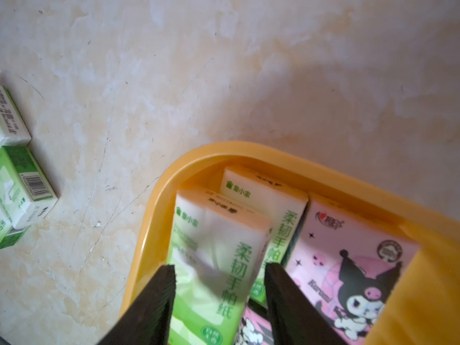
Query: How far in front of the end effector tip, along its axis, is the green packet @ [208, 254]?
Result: 0.7 cm along the approach axis.
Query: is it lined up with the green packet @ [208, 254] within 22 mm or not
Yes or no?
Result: yes
